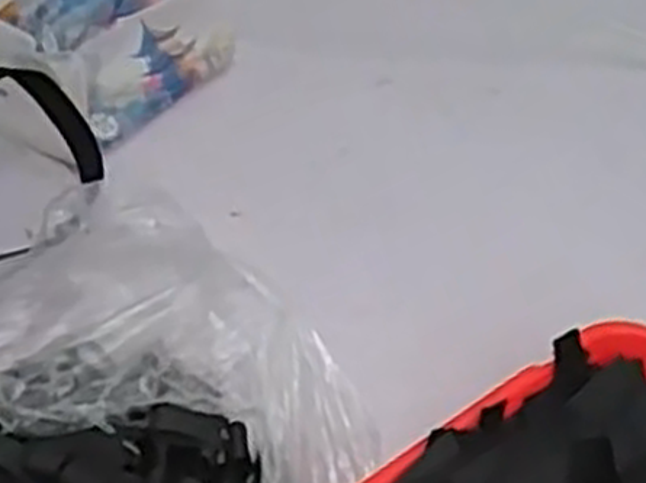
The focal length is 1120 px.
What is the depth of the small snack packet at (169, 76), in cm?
67.3
